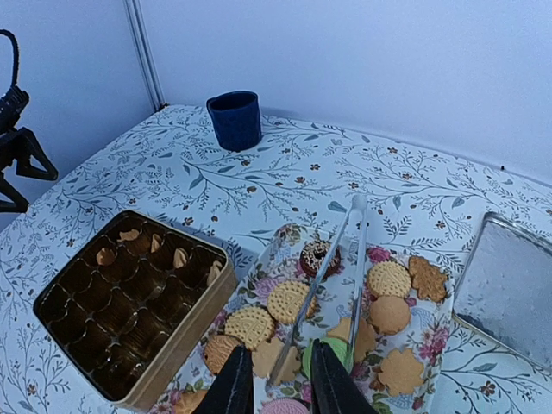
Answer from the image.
What distance along the pointing axis separates the jaws from the flowered tray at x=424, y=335?
a) 101 millimetres
b) 181 millimetres
a)
So is the flowered tray left of the fingers, or right of them?
a) right
b) left
a)
